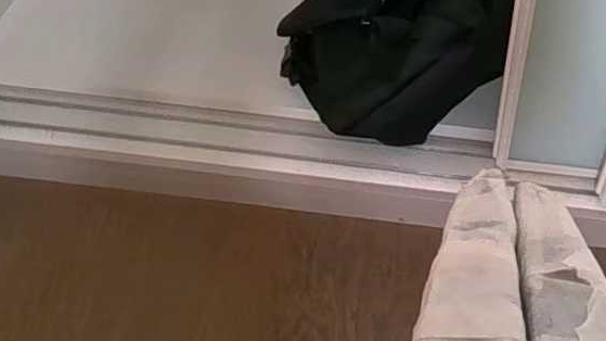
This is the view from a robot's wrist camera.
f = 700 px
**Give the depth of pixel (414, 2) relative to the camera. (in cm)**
About 81.8 centimeters.

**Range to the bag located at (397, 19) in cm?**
About 81.5 centimeters.

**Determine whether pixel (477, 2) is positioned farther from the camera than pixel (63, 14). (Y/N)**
N.

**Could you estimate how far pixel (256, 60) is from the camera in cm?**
About 104.6 centimeters.

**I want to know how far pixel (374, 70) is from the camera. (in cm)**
About 83.1 centimeters.

